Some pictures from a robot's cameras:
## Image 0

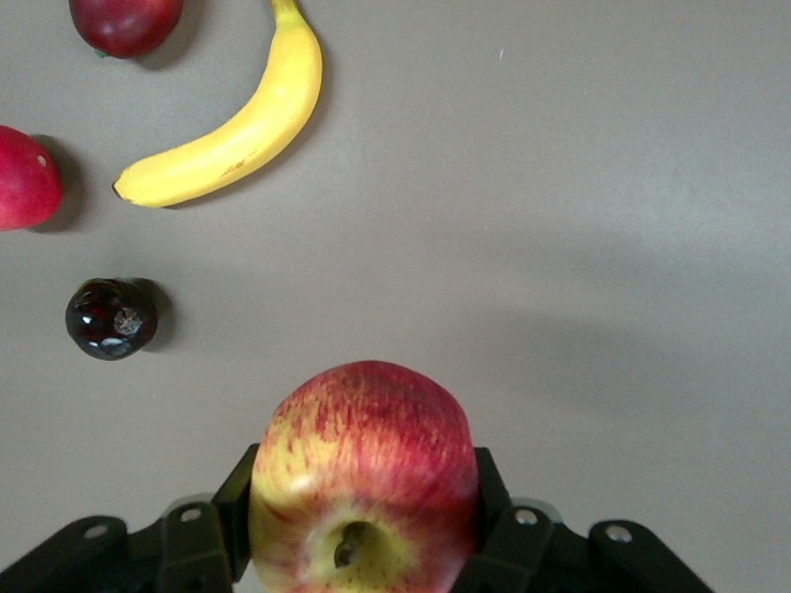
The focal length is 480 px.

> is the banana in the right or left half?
left
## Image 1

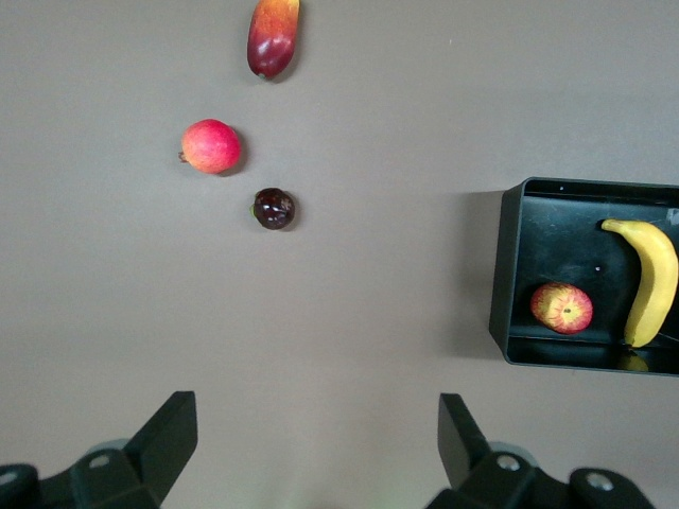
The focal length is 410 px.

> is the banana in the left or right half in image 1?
right
